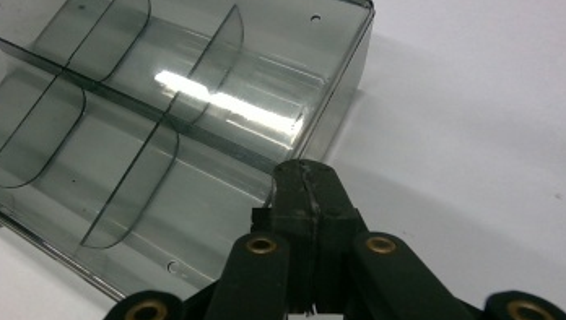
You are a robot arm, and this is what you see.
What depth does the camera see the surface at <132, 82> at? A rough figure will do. 7 inches from the camera.
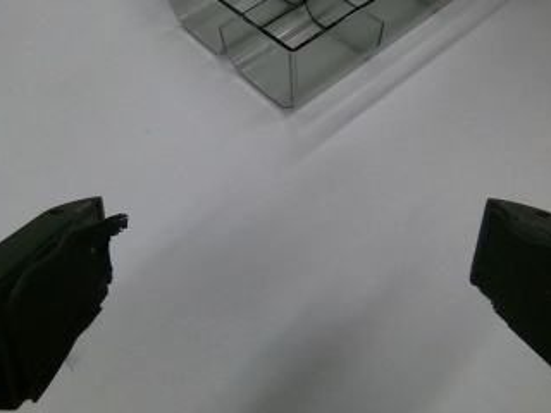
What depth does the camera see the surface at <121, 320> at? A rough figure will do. 6 inches from the camera.
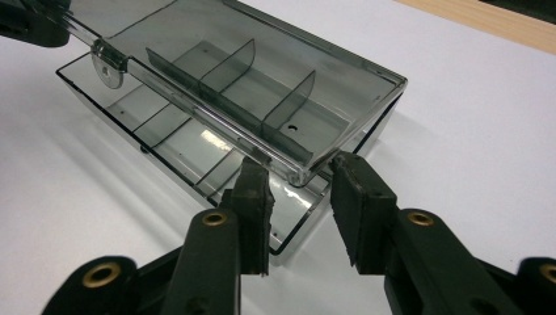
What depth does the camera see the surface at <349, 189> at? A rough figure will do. 3 inches from the camera.
